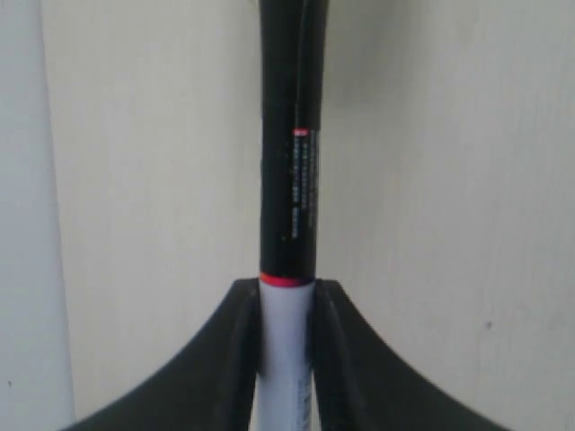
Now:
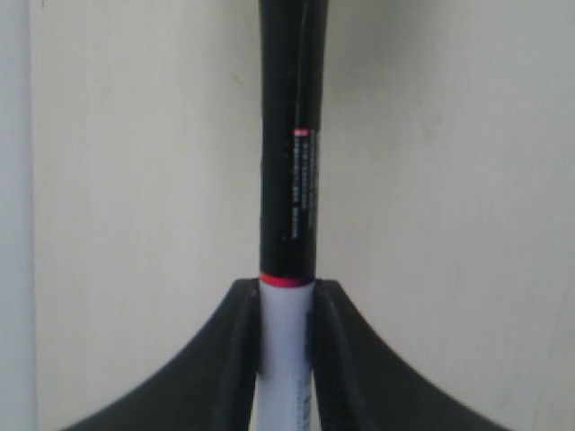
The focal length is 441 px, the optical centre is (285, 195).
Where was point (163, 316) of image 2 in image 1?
[189, 269]
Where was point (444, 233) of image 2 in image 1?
[483, 147]
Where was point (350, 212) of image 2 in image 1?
[379, 137]
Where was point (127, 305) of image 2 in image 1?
[153, 261]
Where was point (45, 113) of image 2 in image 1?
[61, 74]
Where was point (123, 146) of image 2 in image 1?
[140, 98]
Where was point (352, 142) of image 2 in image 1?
[378, 60]
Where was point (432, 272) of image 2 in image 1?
[471, 191]
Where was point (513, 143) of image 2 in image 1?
[557, 37]
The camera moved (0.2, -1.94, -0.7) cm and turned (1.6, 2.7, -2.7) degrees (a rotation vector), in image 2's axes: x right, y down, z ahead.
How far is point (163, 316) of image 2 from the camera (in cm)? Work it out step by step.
In image 1: (189, 269)
Lens distortion: small
Corrected for the turn = (189, 269) rotated by (-1.6, -2.7, 2.7) degrees = (163, 277)
Shift in y = 277 - 316 = -39 px
Pixels from centre = 277 - 195 = 82 px
Depth = (focal length · move down - pixels from centre · move ahead) / shift = (441 · (-1.94) - 82 · (-0.7)) / (-39) = (-855.54 - (-57.4)) / (-39) = -798.14 / (-39) = 20.5 cm
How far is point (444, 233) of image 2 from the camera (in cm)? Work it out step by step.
In image 1: (483, 147)
Lens distortion: small
Corrected for the turn = (483, 147) rotated by (-1.6, -2.7, 2.7) degrees = (460, 169)
Shift in y = 169 - 233 = -64 px
Pixels from centre = 169 - 195 = -26 px
Depth = (focal length · move down - pixels from centre · move ahead) / shift = (441 · (-1.94) - (-26) · (-0.7)) / (-64) = (-855.54 - 18.2) / (-64) = -873.74 / (-64) = 13.7 cm
